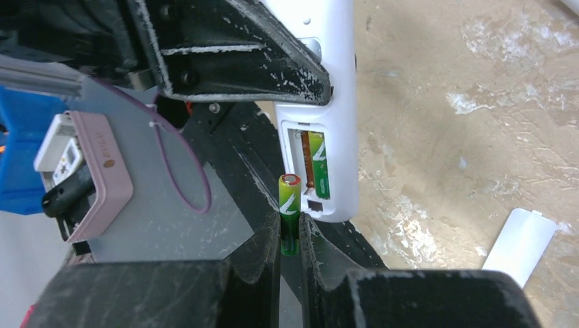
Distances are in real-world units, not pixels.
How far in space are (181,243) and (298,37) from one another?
1.286 ft

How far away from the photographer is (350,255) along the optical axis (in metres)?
0.293

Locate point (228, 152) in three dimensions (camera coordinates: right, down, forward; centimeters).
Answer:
(-8.5, -1.9, 37.7)

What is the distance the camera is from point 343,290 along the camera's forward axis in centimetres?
3.2

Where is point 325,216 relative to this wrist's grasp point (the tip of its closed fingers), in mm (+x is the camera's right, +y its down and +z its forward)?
(20, 3, 32)

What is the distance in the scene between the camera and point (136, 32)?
0.453ft

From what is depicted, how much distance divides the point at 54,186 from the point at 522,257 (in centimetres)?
74.1

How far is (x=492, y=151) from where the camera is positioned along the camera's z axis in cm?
22.4

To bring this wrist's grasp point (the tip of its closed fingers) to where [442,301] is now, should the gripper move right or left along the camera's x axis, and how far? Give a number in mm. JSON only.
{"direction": "right", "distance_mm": 17}

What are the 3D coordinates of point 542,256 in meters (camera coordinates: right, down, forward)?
(0.177, 0.063, 0.210)

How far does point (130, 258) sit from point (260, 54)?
0.524 m

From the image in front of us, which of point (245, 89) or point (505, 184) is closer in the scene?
point (245, 89)

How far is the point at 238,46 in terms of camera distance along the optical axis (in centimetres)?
12.9

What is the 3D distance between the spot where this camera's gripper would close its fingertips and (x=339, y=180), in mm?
36

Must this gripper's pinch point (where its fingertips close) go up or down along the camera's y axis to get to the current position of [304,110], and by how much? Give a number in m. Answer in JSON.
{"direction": "up", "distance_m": 0.054}

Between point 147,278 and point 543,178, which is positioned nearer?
point 147,278

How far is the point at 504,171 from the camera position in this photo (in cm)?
22.0

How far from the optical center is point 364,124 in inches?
10.96

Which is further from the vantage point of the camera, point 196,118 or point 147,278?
point 196,118

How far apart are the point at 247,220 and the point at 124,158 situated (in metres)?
0.298

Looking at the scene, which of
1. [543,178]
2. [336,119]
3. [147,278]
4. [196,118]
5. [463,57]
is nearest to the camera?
[147,278]

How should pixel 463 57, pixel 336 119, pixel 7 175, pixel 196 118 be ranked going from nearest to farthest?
pixel 336 119
pixel 463 57
pixel 196 118
pixel 7 175

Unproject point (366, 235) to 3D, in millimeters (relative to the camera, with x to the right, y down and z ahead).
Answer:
(68, 64, 282)

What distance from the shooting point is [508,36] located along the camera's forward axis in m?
0.215

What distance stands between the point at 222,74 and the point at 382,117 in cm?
16.8

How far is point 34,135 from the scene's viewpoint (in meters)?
0.541

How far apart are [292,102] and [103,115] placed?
54.9cm
